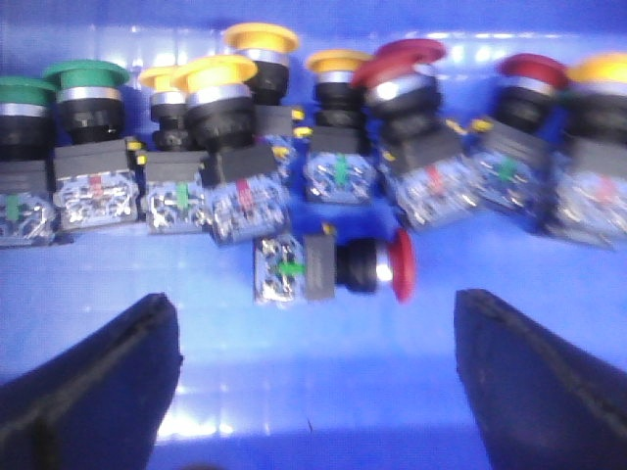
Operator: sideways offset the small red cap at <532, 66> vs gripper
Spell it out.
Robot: Eleven centimetres to the right.
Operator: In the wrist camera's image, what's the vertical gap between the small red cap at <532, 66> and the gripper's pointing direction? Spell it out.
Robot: Six centimetres up.
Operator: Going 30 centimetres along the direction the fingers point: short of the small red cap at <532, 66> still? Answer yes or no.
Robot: No.
